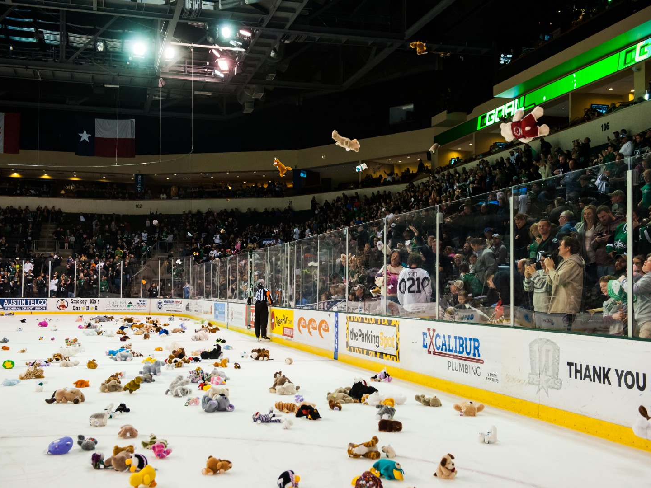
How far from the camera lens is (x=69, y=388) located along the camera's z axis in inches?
310

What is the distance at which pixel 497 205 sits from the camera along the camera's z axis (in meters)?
7.76

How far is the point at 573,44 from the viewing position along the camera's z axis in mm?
20326

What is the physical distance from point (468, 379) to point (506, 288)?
132 cm

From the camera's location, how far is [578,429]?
6045 mm

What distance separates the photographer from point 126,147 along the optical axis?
115 ft

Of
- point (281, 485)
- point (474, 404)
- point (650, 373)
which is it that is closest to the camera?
point (281, 485)

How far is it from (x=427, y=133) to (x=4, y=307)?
74.0 ft

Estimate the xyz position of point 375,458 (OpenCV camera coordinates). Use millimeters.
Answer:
(403, 1729, 5015)

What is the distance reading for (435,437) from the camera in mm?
5840

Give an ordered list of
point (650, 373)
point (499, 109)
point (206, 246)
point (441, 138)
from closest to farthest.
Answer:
point (650, 373), point (499, 109), point (441, 138), point (206, 246)

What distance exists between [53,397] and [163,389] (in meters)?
1.54

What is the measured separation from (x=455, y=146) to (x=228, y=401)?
25828 millimetres

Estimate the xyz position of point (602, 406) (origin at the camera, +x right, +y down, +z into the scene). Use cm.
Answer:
(258, 152, 576)

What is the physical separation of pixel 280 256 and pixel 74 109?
2784cm

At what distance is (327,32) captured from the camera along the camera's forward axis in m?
23.3

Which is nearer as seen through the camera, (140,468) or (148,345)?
(140,468)

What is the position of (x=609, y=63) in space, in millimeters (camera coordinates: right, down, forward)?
(8376, -5324, 18260)

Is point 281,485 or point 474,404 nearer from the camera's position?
point 281,485

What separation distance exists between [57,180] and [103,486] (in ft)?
153

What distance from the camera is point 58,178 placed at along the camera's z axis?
152 feet

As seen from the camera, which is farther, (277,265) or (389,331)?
(277,265)

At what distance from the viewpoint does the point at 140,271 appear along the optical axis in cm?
3097
